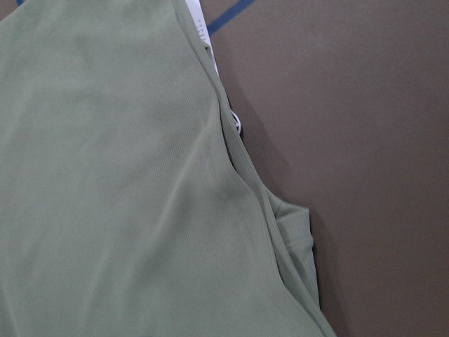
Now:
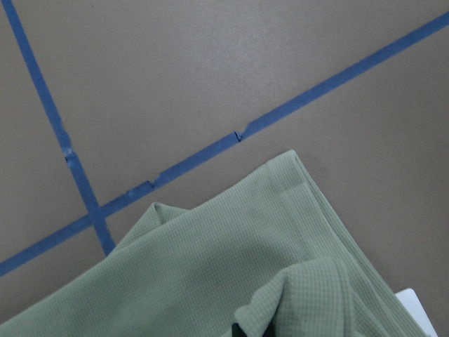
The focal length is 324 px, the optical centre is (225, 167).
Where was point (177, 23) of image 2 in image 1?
out of view
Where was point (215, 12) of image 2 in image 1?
out of view
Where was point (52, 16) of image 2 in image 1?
out of view
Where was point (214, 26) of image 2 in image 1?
out of view
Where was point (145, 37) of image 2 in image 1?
out of view
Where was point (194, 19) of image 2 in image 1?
out of view
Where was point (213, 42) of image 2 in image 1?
out of view
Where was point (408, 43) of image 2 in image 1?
out of view
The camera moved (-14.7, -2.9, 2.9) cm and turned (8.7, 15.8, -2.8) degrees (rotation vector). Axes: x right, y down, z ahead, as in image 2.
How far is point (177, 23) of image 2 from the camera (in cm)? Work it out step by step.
In image 1: out of view, so can't triangulate
Depth ≈ 28.9 cm
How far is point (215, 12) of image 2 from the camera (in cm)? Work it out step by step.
In image 1: out of view, so can't triangulate
Depth ≈ 28.7 cm
